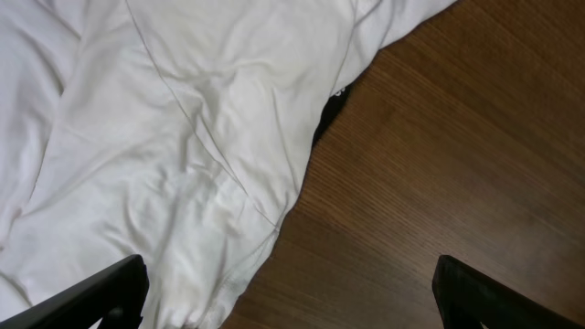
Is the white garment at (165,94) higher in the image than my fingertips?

Yes.

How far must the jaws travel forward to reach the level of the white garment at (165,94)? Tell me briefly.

3.8 inches forward.

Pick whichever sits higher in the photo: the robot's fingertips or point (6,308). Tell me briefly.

The robot's fingertips are higher in the photo.

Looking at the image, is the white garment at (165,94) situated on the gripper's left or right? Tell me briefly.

Going by the photo, left.

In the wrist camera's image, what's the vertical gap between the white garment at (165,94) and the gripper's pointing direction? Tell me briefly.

Nudge it 1.4 inches up.

